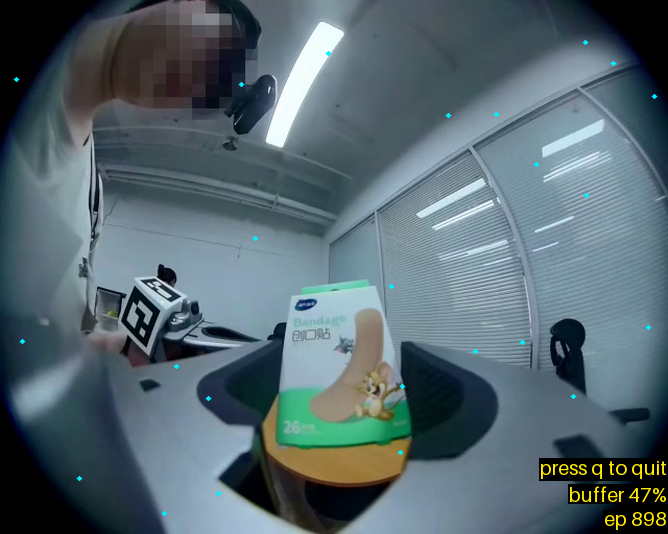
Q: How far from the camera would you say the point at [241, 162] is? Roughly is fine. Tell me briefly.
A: The point at [241, 162] sits 6 ft from the camera.
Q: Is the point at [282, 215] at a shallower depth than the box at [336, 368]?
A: Nope
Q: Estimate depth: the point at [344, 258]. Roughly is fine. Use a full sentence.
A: The camera is separated from the point at [344, 258] by 6 ft.
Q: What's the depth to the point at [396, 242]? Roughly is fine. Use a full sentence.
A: The distance from the camera to the point at [396, 242] is 3 ft.
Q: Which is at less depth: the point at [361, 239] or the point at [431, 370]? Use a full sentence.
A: In the depth comparison of the point at [361, 239] and the point at [431, 370], the closer one is the point at [431, 370].
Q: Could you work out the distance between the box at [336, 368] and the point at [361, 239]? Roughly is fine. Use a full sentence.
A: distance from the box at [336, 368] to the point at [361, 239] is roughly 5 ft
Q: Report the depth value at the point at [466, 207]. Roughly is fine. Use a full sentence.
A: The point at [466, 207] has a depth from the camera of 2 ft.
